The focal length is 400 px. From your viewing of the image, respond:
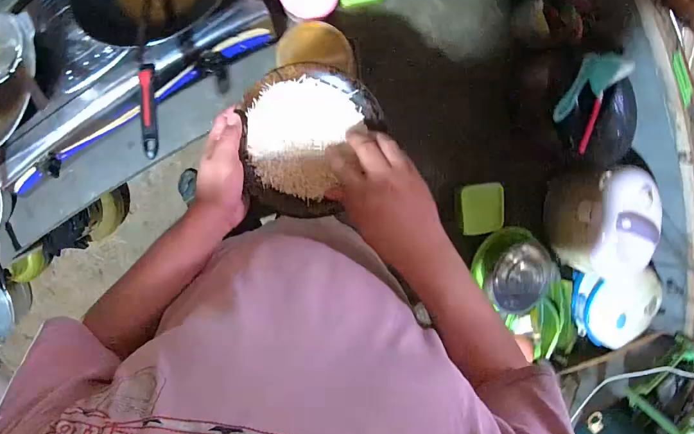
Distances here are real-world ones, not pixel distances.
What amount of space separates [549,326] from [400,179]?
78.5 cm

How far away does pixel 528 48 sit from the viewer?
33.01 inches

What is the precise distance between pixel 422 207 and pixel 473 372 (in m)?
0.210

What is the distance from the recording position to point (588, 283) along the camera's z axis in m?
0.877

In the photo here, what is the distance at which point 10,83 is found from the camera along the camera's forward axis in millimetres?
540

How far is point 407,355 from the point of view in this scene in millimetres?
319

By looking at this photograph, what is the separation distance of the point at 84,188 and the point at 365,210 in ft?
2.314

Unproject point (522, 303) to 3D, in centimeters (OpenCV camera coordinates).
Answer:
(44.2, 20.8, 89.4)

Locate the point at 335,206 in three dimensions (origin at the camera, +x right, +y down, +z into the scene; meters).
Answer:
(-0.015, -0.012, 0.487)

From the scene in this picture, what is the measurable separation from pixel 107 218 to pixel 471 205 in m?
1.231

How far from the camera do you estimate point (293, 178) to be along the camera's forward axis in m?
0.469

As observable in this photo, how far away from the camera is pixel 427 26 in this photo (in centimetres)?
84.2

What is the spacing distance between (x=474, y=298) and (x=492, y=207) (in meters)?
0.453

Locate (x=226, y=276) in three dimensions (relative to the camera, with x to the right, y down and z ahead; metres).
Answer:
(-0.122, 0.061, 0.384)

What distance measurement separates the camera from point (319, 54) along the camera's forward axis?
0.702m

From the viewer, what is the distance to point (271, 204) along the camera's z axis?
0.481 meters

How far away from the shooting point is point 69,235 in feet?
3.644
